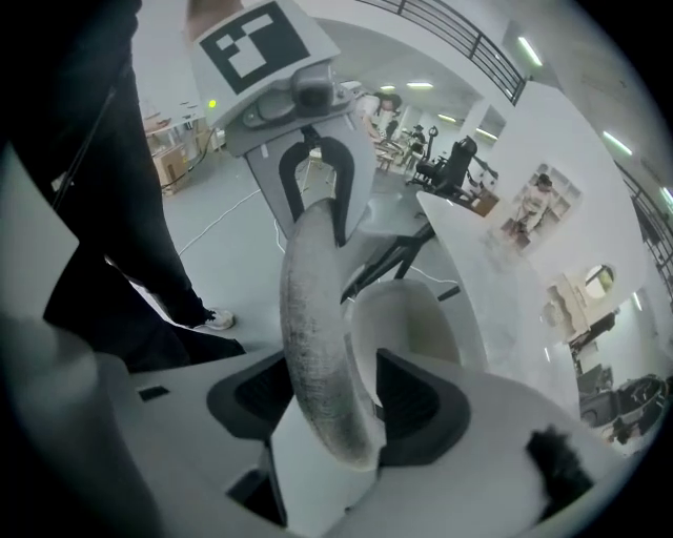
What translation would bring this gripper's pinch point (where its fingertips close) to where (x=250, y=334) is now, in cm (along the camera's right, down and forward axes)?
(-43.7, 28.6, 60.8)

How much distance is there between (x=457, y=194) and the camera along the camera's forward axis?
49.76 inches

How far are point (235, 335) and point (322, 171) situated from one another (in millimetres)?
2118

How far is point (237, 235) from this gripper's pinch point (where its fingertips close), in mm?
1189

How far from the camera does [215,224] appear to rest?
102.8 cm

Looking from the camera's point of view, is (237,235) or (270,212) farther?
(270,212)

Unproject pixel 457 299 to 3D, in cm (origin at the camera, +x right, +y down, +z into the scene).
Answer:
(102.5, 26.8, 114.4)

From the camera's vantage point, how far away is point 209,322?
651 mm

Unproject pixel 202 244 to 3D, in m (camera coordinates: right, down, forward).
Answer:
(-0.952, -0.172, 0.907)

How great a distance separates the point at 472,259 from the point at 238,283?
1.039m

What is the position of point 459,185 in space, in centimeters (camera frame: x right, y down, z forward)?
(129.2, -88.8, 132.3)

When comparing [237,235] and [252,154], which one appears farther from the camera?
[237,235]

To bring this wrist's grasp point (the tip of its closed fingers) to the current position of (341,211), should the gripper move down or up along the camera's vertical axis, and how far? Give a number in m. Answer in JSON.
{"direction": "up", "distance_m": 0.103}

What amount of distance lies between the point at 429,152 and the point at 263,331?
10.426 ft

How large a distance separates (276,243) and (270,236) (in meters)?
0.073

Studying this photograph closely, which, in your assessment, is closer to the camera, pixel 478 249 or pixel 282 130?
pixel 282 130

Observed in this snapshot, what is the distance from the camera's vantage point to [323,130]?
0.094 m

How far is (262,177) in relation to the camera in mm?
110

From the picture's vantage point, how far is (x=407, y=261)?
21.45 inches

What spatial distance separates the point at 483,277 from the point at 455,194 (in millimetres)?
1584

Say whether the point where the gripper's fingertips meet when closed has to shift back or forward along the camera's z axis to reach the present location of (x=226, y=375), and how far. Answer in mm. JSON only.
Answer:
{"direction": "back", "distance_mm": 50}

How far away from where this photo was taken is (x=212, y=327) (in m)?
0.658

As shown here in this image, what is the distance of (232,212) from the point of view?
1.129 metres

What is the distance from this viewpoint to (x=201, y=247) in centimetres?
89.1

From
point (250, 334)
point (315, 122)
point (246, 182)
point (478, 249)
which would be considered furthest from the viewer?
point (246, 182)

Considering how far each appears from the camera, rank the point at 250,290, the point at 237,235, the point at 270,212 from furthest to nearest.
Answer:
the point at 270,212
the point at 237,235
the point at 250,290
